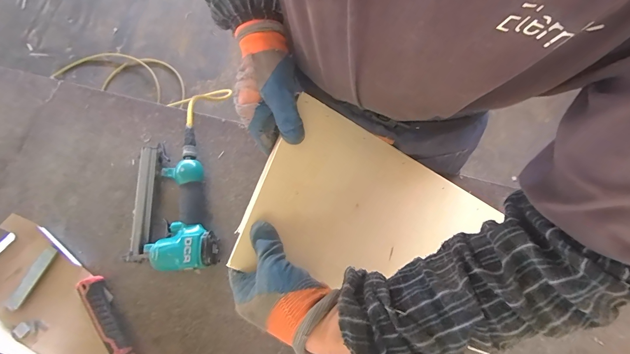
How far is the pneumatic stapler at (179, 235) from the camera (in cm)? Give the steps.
Endpoints: (188, 126), (187, 270)
Real span: about 26.3 cm
Span in the image = sqrt((188 - 187)^2 + (270 - 126)^2) = 144 px
Focal length: about 300 px
Depth = focal length * real span / span in the image = 300 * 26.3 / 144 = 54.8 cm
